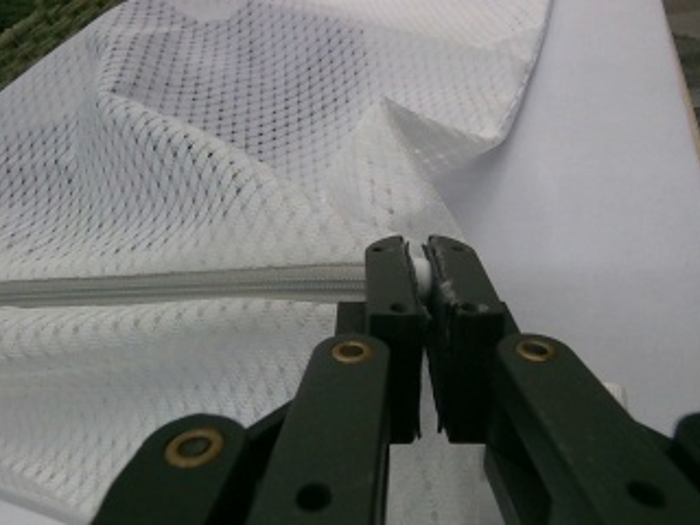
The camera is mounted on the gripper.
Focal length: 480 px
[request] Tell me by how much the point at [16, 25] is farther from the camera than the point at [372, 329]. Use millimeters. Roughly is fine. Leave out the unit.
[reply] 330
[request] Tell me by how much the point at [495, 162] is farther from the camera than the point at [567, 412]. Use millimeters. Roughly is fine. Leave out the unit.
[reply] 158
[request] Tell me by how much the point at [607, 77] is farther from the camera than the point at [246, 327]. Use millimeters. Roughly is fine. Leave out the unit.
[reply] 56
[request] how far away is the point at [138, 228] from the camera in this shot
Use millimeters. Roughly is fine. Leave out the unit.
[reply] 221
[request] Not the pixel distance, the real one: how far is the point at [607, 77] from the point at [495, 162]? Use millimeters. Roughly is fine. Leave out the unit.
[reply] 79
